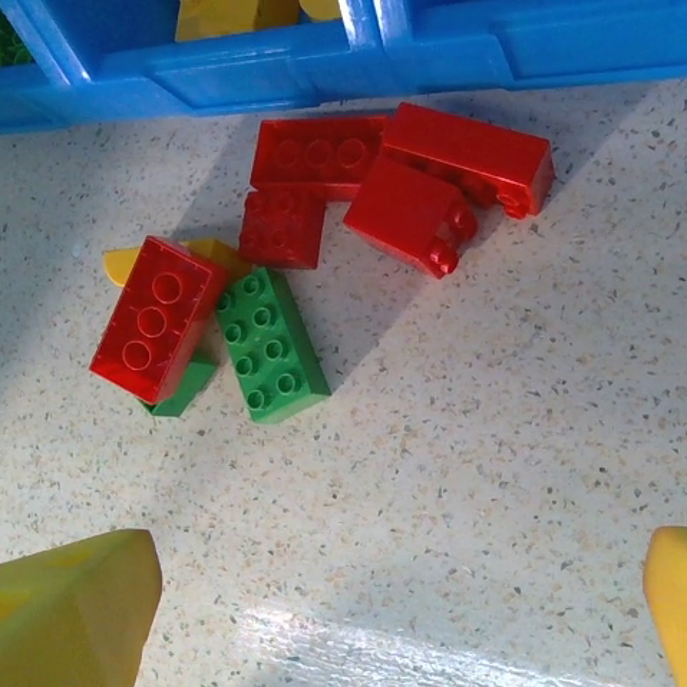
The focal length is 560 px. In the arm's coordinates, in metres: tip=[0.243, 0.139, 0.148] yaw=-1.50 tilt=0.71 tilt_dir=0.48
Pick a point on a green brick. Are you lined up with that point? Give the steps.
Green brick: at (277, 366)
Where the gripper would land, going straight down: (513, 498)
Offset right in the image ≈ -0.094 m
Offset up in the image ≈ 0.054 m
Image right, in the arm's axes = (cos(yaw), sin(yaw)) = (cos(-1.50), sin(-1.50)) = (0.071, -0.997)
Image up, in the arm's axes = (-sin(yaw), cos(yaw)) = (0.997, 0.071)
Move = offset right · image right + offset up · image up = -0.094 · (0.071, -0.997) + 0.054 · (0.997, 0.071) = (0.047, 0.098) m
Goal = tip + move = (0.243, 0.139) + (0.047, 0.098) = (0.290, 0.237) m
Distance to move = √(0.047² + 0.098²) = 0.109 m
Lined up (within 0.02 m)? 0.109 ≥ 0.02, so no
